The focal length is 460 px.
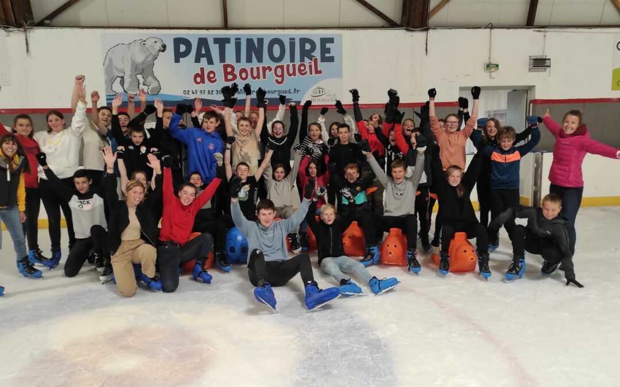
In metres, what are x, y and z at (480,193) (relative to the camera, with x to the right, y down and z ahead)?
(1.61, 0.00, 4.30)

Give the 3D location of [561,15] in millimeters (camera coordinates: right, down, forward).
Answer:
(3789, -2679, 6859)

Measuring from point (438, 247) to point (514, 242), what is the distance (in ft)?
3.29

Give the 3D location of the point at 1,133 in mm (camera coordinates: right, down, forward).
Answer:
(-2788, -545, 4117)

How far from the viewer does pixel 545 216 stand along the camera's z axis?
350cm

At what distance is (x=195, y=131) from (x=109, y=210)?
1.08 metres

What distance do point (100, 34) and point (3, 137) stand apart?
3102mm

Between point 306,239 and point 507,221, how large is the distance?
71.2 inches

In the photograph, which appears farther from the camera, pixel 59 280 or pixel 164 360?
pixel 59 280

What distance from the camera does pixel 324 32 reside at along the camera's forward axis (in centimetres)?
642

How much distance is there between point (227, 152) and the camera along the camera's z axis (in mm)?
4008

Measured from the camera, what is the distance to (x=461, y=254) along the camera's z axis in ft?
11.9

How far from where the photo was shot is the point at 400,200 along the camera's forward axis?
400cm

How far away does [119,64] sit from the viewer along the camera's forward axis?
6.08 meters

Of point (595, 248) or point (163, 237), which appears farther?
point (595, 248)

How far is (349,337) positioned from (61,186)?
2.66 metres

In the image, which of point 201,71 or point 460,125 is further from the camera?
point 201,71

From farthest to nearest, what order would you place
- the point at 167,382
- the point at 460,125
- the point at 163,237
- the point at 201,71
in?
1. the point at 201,71
2. the point at 460,125
3. the point at 163,237
4. the point at 167,382

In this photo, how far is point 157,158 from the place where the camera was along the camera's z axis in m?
3.90

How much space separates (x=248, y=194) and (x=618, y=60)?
623 centimetres

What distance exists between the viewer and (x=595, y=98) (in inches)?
272

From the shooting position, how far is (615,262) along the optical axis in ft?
12.8

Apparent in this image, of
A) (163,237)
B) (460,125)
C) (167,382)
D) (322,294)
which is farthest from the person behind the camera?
(460,125)
